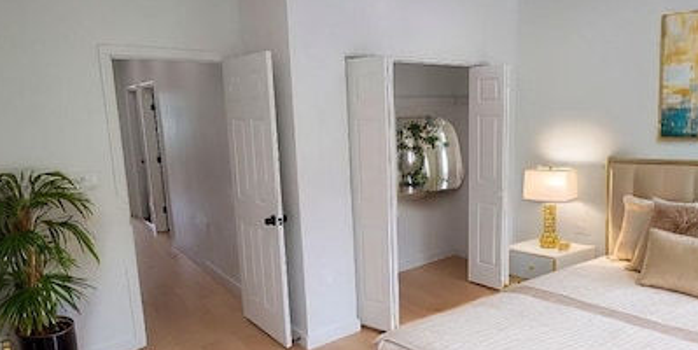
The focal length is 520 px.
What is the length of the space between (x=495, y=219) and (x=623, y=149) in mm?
1179

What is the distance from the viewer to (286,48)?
3311 millimetres

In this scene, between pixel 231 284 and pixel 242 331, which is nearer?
pixel 242 331

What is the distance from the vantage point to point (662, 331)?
2.12 meters

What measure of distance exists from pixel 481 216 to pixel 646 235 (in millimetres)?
1578

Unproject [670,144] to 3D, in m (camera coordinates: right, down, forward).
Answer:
(2.21, -0.21, 3.33)

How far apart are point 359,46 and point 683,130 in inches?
88.4

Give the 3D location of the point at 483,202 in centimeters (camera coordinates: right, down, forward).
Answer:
(119, 24, 444)

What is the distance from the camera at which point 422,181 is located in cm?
471

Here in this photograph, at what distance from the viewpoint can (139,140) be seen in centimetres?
776

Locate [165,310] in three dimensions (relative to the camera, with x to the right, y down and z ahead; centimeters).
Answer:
(-148, 112, 439)

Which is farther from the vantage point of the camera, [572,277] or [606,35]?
[606,35]

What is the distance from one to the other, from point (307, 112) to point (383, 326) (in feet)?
5.21

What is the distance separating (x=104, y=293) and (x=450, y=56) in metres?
2.97

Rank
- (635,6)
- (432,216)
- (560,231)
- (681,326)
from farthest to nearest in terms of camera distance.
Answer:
(432,216) > (560,231) > (635,6) > (681,326)

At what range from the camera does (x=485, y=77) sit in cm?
421

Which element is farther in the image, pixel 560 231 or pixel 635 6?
pixel 560 231

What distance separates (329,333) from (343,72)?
179cm

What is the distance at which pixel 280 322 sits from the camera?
3549 mm

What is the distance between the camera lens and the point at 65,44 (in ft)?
10.8

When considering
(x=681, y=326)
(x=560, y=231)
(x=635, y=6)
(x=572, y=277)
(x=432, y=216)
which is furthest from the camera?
(x=432, y=216)

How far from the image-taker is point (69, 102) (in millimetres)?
3343

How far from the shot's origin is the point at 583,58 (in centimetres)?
383
